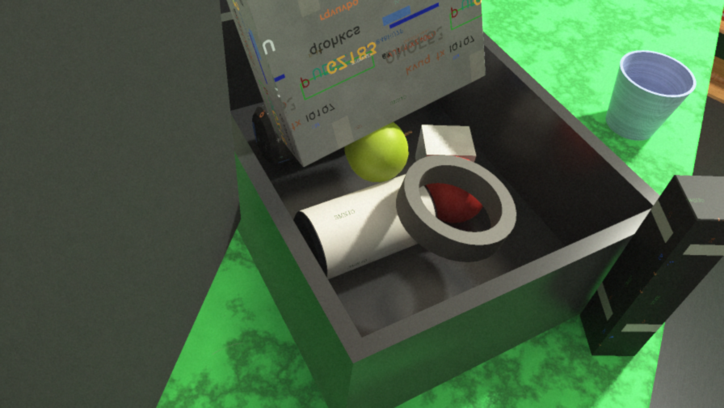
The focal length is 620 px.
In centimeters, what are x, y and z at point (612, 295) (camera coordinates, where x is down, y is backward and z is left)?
(7.5, -51.3, -20.7)

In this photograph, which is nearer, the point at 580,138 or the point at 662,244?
the point at 662,244

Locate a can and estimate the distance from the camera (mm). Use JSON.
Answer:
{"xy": [358, 227], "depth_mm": 537}

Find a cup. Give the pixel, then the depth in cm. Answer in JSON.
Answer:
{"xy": [641, 104], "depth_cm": 69.6}

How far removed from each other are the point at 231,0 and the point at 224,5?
2.059 m

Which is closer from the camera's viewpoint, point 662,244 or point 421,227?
point 662,244

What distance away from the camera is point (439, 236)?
49.8 cm

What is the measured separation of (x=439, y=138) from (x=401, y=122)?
0.093 meters

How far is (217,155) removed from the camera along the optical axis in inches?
16.17

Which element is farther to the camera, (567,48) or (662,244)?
(567,48)

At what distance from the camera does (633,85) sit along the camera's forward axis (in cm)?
68.7

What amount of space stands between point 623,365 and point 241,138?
1.262ft

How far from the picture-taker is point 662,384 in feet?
4.895

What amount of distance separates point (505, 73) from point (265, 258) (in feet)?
0.988

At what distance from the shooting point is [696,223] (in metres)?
0.407

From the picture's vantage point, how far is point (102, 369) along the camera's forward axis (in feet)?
1.003

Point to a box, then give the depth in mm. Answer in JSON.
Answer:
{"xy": [658, 266], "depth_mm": 447}

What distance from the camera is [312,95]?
49.9 centimetres

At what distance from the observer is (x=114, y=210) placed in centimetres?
28.2

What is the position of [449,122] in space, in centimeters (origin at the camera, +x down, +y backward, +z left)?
(-9.6, -73.0, -10.3)
